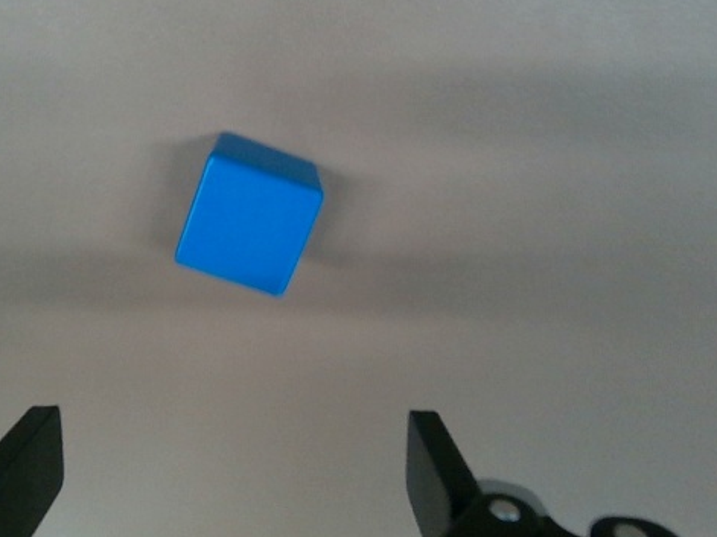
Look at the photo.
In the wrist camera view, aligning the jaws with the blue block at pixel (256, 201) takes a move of 0 centimeters right and 5 centimeters up.
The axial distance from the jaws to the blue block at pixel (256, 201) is 8 centimeters.
